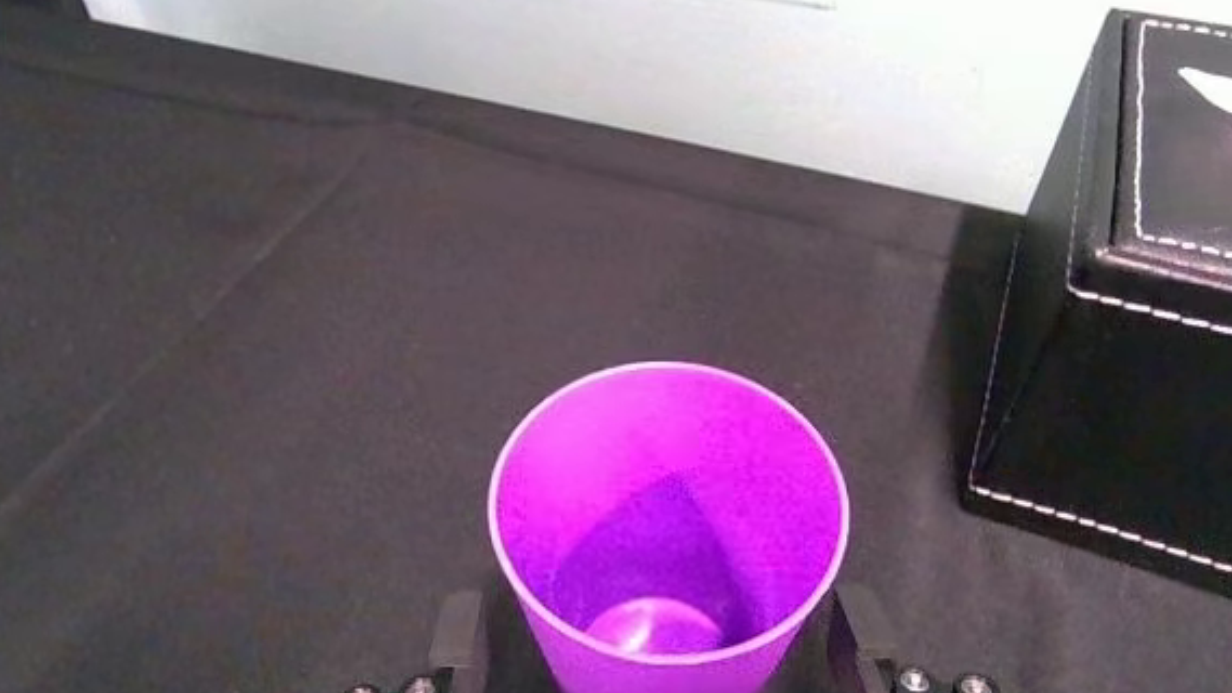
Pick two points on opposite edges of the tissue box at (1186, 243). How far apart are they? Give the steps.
Real size ≈ 14.9 cm
Edge pixels: (1125, 558), (1229, 29)
Apparent size = √((1229 − 1125)² + (558 − 29)²) = 539 px
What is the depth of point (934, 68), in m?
0.563
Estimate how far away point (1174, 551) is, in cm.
21.9
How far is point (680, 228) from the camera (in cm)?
33.3
